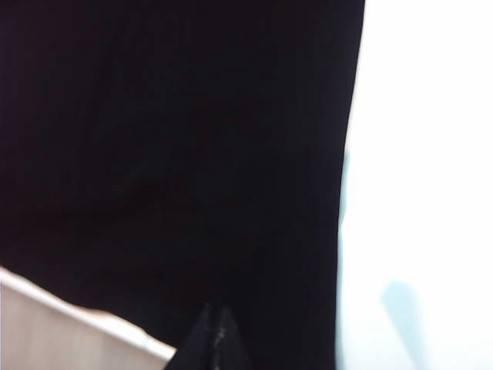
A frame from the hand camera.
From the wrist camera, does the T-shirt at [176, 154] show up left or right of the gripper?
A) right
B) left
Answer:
B) left
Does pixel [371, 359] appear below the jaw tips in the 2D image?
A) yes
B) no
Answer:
A) yes
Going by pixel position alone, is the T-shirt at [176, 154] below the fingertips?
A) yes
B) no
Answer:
B) no
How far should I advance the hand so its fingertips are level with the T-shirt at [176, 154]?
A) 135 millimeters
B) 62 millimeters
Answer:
A) 135 millimeters
